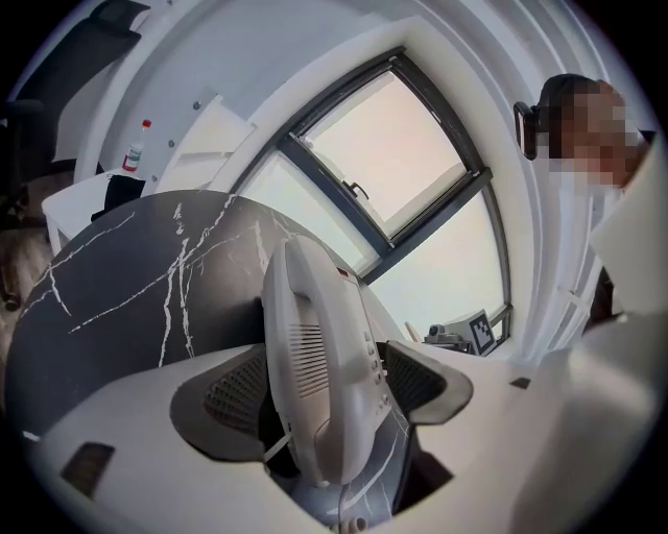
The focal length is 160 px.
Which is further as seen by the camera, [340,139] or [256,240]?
[340,139]

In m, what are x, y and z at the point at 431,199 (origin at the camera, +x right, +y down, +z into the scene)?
(0.621, -0.426, 0.848)

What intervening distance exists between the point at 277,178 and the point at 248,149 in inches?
11.00

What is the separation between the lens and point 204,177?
0.336m

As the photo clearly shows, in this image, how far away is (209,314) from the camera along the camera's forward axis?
111mm

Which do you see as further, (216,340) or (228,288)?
(228,288)

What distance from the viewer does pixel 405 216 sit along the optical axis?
91.3 centimetres

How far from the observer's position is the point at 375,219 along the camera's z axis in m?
0.927

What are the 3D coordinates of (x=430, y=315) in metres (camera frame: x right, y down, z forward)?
(0.907, 0.446, 1.289)

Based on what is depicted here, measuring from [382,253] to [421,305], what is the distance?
651 millimetres

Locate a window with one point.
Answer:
(386,156)

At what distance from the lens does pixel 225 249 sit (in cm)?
17.5

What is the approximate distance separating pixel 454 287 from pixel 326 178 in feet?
4.334

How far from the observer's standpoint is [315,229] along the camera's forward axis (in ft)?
3.030

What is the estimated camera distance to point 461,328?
190 mm

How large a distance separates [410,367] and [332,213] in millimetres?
883

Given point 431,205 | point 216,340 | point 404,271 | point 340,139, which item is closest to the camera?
point 216,340

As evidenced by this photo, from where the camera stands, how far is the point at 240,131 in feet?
1.022
